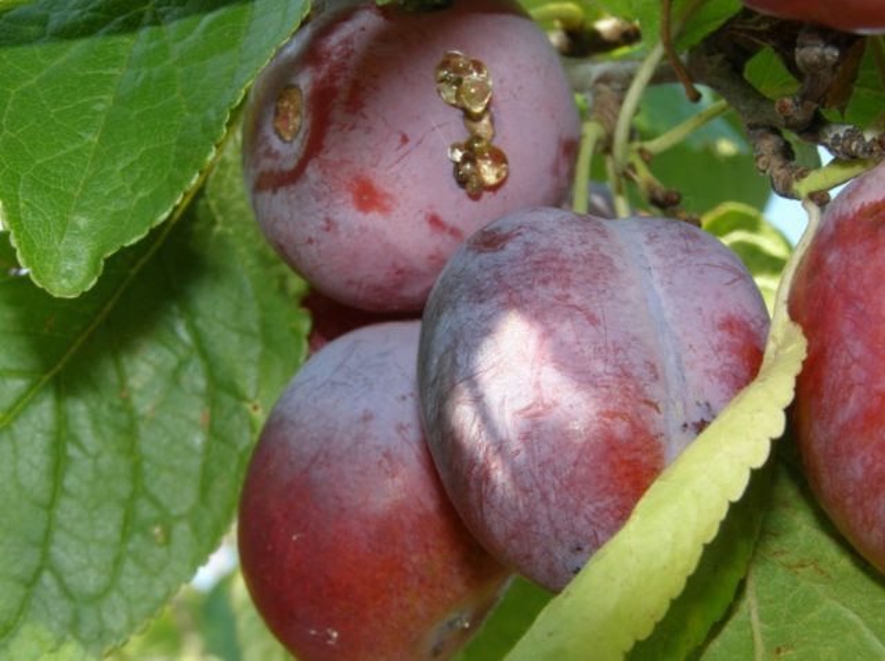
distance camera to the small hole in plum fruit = 0.287 meters.
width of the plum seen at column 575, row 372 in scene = 0.043 meters.
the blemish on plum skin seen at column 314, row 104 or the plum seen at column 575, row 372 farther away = The blemish on plum skin.
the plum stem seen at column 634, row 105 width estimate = 0.002 meters.
